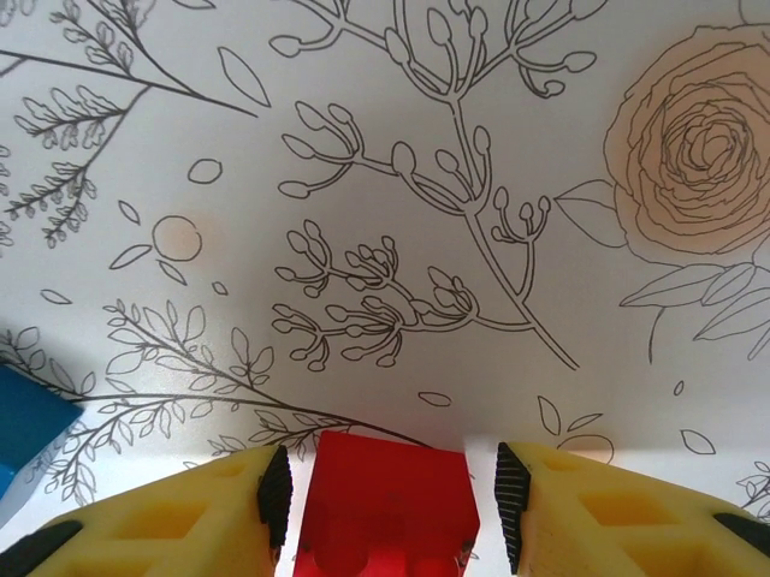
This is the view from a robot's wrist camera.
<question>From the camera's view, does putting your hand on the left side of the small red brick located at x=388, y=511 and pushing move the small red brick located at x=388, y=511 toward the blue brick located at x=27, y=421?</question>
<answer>no</answer>
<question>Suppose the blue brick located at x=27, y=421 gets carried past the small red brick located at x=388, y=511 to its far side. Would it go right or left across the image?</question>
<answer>right</answer>
